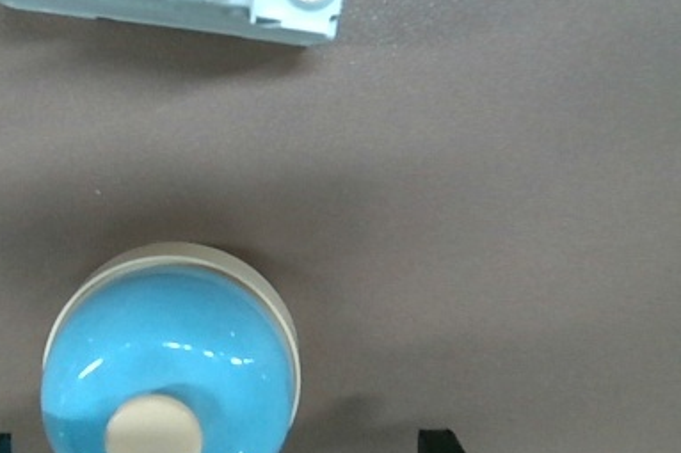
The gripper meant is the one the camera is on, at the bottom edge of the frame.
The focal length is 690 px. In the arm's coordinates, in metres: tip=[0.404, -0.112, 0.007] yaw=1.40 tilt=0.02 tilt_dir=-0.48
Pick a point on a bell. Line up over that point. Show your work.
Bell: pixel (173, 405)
Where the gripper would land: (214, 444)
Error right in the image: about -0.007 m
Error up in the image: about 0.019 m
Image right, in the arm's axes = (cos(yaw), sin(yaw)) = (cos(1.40), sin(1.40)) = (0.170, 0.985)
Image up, in the arm's axes = (-sin(yaw), cos(yaw)) = (-0.985, 0.170)
Move = error right * image right + error up * image up = -0.007 * (0.170, 0.985) + 0.019 * (-0.985, 0.170) = (-0.020, -0.004) m
Goal = tip + move = (0.404, -0.112) + (-0.020, -0.004) = (0.384, -0.116) m
Distance to move = sqrt((-0.020)^2 + (-0.004)^2) = 0.02040 m
Lined up already (within 0.02 m)? 0.02040 >= 0.02, so no
